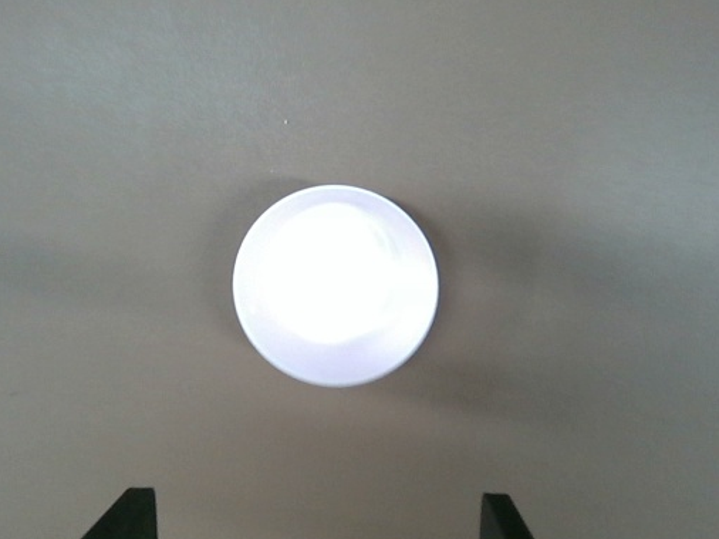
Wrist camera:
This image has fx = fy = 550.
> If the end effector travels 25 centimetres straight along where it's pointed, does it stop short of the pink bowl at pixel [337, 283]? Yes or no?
no
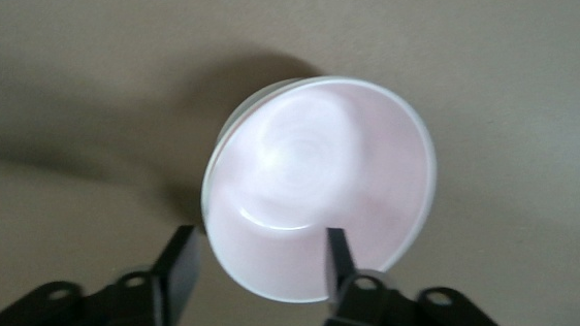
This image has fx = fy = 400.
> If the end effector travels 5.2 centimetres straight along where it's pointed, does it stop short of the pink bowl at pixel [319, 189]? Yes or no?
yes
